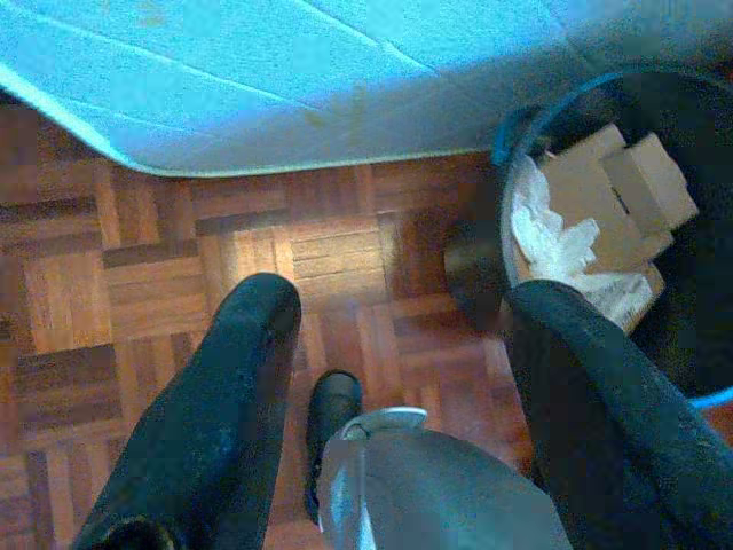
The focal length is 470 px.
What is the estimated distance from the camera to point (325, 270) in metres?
0.62

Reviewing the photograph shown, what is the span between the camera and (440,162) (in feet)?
2.10

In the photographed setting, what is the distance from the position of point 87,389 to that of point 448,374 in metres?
0.46

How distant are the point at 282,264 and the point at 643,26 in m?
0.46

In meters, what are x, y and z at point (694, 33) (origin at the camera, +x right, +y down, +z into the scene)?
(0.290, -0.220, 0.408)

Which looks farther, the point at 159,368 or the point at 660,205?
the point at 159,368

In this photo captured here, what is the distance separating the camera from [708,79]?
40.3cm

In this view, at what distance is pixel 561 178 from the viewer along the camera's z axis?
0.49 metres

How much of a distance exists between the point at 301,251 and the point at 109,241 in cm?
24.5

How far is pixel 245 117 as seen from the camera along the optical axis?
40.7 centimetres

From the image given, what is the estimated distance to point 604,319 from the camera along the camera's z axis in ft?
0.27

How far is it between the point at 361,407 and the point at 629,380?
573 mm

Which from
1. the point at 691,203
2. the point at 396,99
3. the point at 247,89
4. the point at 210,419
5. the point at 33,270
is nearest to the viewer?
the point at 210,419

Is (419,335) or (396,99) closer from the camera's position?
(396,99)

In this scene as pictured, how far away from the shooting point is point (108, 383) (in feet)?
1.93

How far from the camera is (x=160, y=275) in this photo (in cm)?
59.9

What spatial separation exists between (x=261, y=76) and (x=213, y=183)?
30.0cm

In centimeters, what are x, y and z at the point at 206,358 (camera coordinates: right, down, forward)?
(-2.4, 1.1, 7.0)

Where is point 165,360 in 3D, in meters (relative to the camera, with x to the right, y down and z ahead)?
(-0.259, 0.101, 0.598)

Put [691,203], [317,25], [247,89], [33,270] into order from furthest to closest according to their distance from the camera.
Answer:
1. [33,270]
2. [691,203]
3. [247,89]
4. [317,25]

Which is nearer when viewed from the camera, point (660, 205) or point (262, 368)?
point (262, 368)

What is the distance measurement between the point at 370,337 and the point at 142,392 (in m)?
0.30

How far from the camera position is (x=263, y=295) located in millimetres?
90
